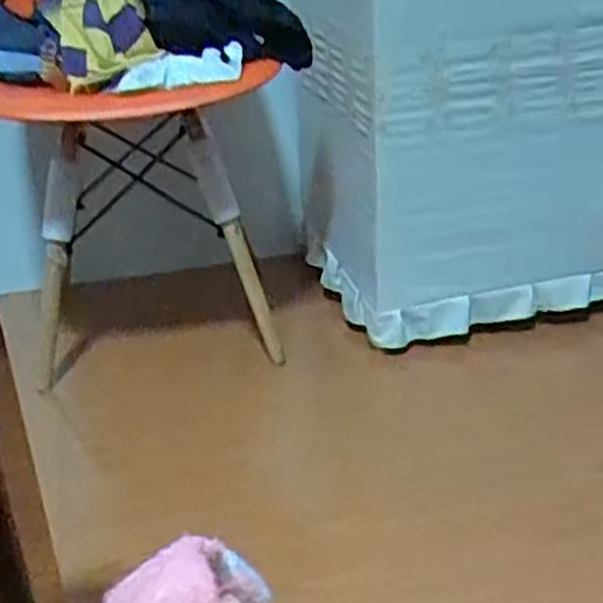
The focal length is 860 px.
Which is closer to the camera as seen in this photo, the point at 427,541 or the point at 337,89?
the point at 427,541

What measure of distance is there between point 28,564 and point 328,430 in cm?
58.5

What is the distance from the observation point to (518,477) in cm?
101.1

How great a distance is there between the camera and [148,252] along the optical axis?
148.8 centimetres

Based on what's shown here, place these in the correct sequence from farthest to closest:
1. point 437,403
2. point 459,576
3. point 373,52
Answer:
point 373,52 > point 437,403 > point 459,576

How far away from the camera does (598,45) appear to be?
1.201m

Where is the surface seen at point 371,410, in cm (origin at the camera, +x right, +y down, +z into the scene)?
(9.5, 14.7, 115.0)

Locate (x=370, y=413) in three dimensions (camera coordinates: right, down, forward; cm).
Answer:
(9.2, 15.0, 114.0)

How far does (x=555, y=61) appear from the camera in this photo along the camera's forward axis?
118.9 centimetres

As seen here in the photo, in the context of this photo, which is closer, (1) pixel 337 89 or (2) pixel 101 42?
(2) pixel 101 42

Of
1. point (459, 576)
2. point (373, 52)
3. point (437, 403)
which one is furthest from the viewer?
point (373, 52)

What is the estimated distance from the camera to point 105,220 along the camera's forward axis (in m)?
1.469

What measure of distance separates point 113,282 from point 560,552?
0.990m

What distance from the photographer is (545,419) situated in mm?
1108

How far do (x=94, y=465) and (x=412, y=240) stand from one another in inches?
24.53

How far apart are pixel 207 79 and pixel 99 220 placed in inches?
15.36

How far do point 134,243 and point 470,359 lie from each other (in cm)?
60.8

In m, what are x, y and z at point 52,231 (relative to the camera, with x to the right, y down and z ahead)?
(-0.385, -0.109, 1.323)

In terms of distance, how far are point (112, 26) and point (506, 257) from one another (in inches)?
26.61

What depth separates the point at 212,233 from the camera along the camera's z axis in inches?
53.80

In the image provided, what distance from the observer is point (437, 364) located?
1278 mm

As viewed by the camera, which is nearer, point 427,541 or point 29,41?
point 427,541

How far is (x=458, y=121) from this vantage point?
125.7 centimetres
